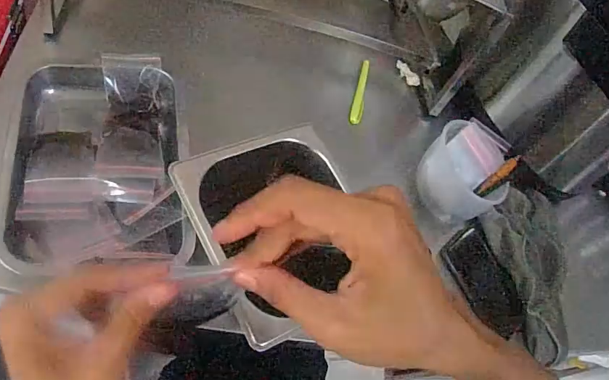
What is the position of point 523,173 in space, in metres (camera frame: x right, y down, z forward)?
(0.391, -0.028, 0.712)

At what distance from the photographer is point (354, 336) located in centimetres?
20.3

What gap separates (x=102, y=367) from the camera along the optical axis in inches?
7.50

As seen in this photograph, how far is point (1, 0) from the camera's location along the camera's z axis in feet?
1.513

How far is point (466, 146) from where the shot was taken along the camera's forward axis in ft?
1.907

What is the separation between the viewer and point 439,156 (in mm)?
580

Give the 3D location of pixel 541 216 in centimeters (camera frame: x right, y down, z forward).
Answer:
(41.5, 4.2, 68.5)

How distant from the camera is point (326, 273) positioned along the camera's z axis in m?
0.216

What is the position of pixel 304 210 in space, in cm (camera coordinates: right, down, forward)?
(0.0, 0.9, 19.2)

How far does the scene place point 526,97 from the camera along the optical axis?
2.166 ft

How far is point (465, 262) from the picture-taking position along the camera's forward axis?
22.65 inches

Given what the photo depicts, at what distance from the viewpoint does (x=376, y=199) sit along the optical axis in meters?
0.200
